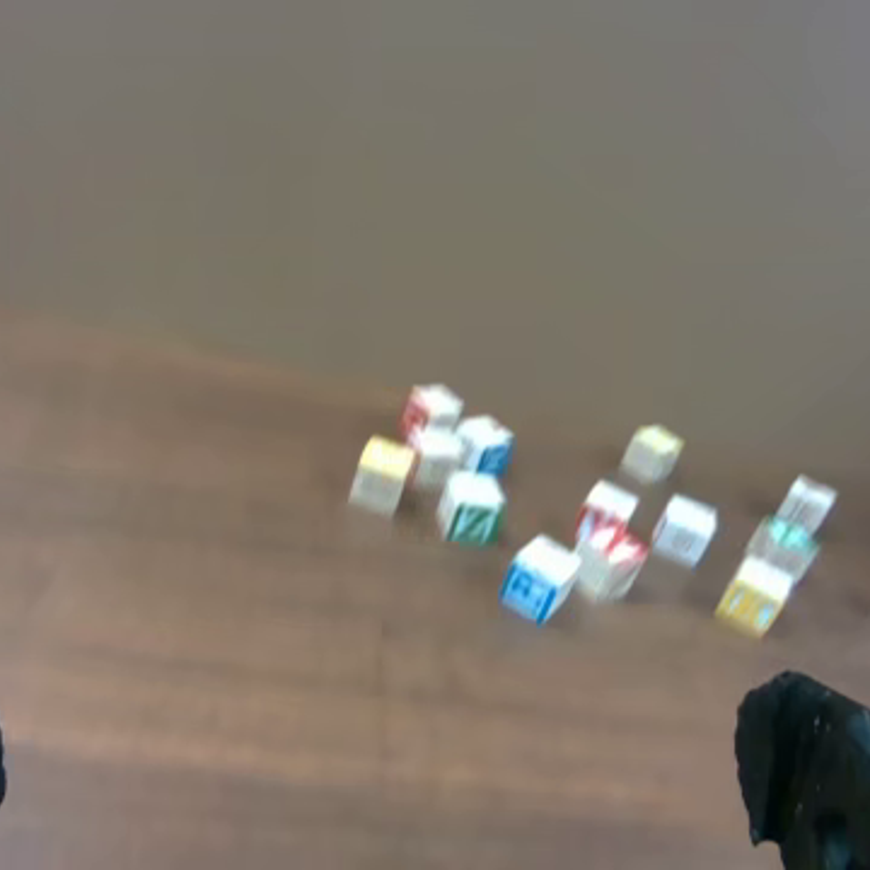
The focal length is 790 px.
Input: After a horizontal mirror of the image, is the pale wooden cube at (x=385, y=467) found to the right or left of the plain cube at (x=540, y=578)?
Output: right
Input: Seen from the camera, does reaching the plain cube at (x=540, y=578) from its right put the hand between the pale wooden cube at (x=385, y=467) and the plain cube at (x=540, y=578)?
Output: no
